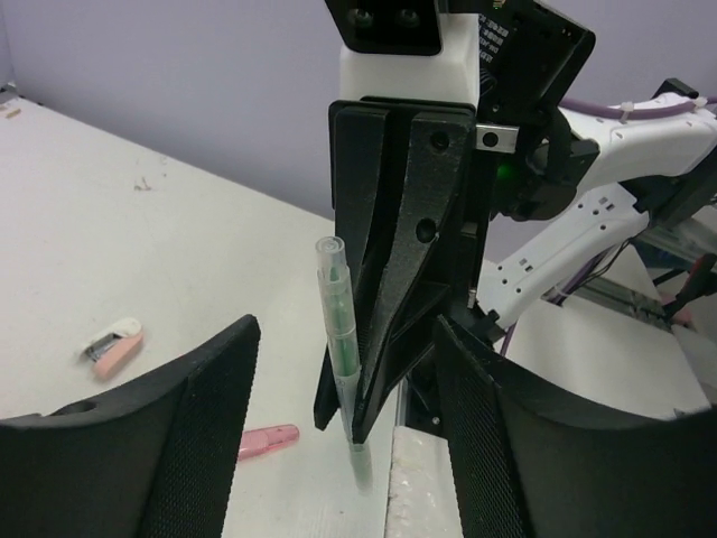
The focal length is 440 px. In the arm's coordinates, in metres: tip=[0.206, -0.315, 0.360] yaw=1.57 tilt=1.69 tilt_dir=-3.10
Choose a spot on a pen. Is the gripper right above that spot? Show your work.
Pen: at (340, 325)
Spot straight below the gripper: (341, 344)
Offset right in the image ~ -0.003 m
Offset up in the image ~ 0.000 m
Image right, in the arm's axes = (cos(yaw), sin(yaw)) = (cos(1.57), sin(1.57)) = (0.001, 1.000)
Image up, in the arm's axes = (-sin(yaw), cos(yaw)) = (-1.000, 0.001)
Move = offset right * image right + offset up * image up = -0.003 * (0.001, 1.000) + 0.000 * (-1.000, 0.001) = (0.000, -0.003) m
New position = tip + move = (0.206, -0.315) + (0.000, -0.003) = (0.206, -0.318) m
Distance to move = sqrt(0.000**2 + (-0.003)**2) = 0.003 m
Lined up (within 0.02 m)? 0.003 < 0.02, so yes
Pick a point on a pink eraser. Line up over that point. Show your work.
Pink eraser: at (115, 349)
Spot straight below the gripper: (341, 344)
Offset right in the image ~ -0.157 m
Offset up in the image ~ 0.196 m
Image right, in the arm's axes = (cos(yaw), sin(yaw)) = (cos(1.57), sin(1.57)) = (0.001, 1.000)
Image up, in the arm's axes = (-sin(yaw), cos(yaw)) = (-1.000, 0.001)
Move = offset right * image right + offset up * image up = -0.157 * (0.001, 1.000) + 0.196 * (-1.000, 0.001) = (-0.196, -0.157) m
New position = tip + move = (0.206, -0.315) + (-0.196, -0.157) = (0.010, -0.472) m
Distance to move = sqrt((-0.196)**2 + (-0.157)**2) = 0.251 m
Lined up already (within 0.02 m)? 0.251 >= 0.02, so no
